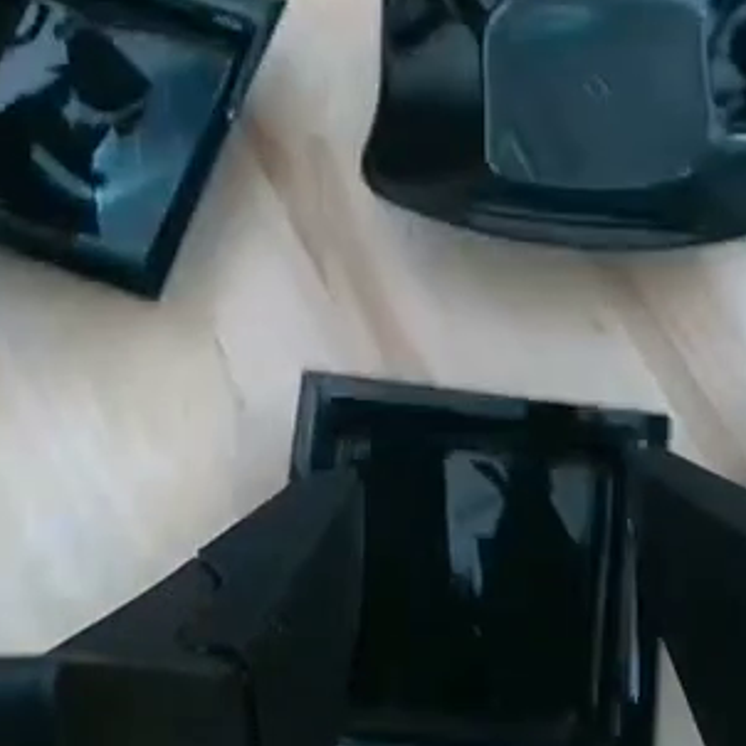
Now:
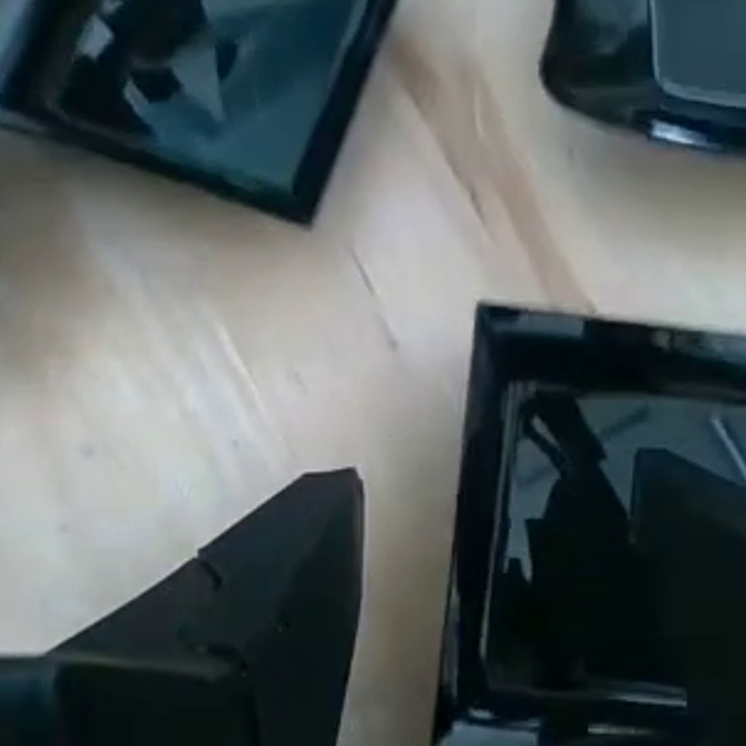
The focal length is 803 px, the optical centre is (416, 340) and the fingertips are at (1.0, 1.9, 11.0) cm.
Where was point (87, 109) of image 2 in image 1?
out of view
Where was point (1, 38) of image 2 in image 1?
out of view
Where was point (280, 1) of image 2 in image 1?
[145, 88]
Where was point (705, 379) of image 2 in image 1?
[516, 437]
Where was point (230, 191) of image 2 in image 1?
[89, 265]
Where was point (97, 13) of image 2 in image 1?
out of view
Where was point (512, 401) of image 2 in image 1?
[342, 458]
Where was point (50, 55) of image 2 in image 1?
out of view
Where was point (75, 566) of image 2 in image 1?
out of view
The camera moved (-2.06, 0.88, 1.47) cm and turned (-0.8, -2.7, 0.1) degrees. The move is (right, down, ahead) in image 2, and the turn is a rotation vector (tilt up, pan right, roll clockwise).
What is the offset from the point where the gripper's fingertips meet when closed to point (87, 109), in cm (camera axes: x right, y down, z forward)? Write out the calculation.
In image 1: out of view, so can't triangulate
Depth by eye ≈ 12.8 cm
Right of the camera = (x - centre x) * depth / focal length = (87 - 416) * 12.8 / 803 = -5.2 cm
Down from the camera = (y - centre y) * depth / focal length = (109 - 340) * 12.8 / 803 = -3.7 cm
Offset = (right, down, depth) - fingertips = (-5.2, -3.7, 12.8) - (1.0, 1.9, 11.0) = (-6.2, -5.6, 1.8) cm
Between the fingers? no
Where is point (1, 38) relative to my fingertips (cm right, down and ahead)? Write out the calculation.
In image 1: out of view, so can't triangulate
Depth by eye ≈ 12.5 cm
Right of the camera = (x - centre x) * depth / focal length = (1 - 416) * 12.5 / 803 = -6.5 cm
Down from the camera = (y - centre y) * depth / focal length = (38 - 340) * 12.5 / 803 = -4.7 cm
Offset = (right, down, depth) - fingertips = (-6.5, -4.7, 12.5) - (1.0, 1.9, 11.0) = (-7.5, -6.6, 1.5) cm
Between the fingers? no
